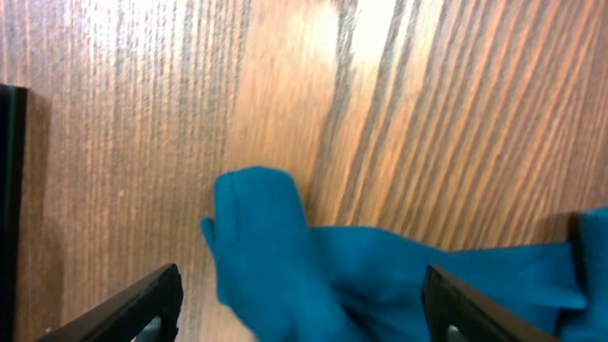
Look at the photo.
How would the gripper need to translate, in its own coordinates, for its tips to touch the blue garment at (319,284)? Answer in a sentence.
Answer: From the current fingertip position, the blue garment is reached by moving 0.006 metres right, 0.008 metres down and 0.006 metres forward.
